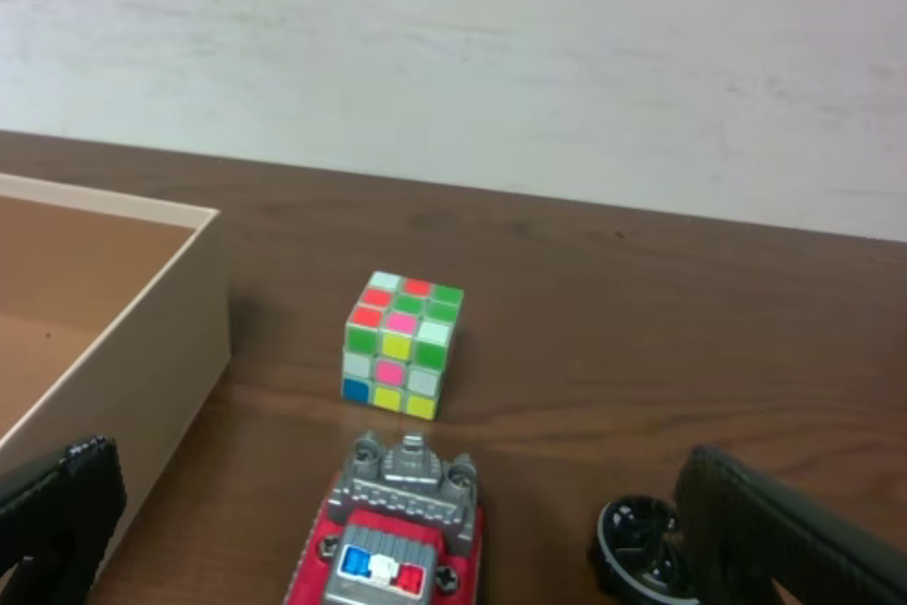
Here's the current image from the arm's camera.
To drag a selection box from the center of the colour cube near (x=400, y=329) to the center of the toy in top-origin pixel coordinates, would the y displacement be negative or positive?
Positive

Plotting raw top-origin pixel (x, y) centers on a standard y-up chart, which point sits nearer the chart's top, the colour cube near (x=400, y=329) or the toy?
The toy

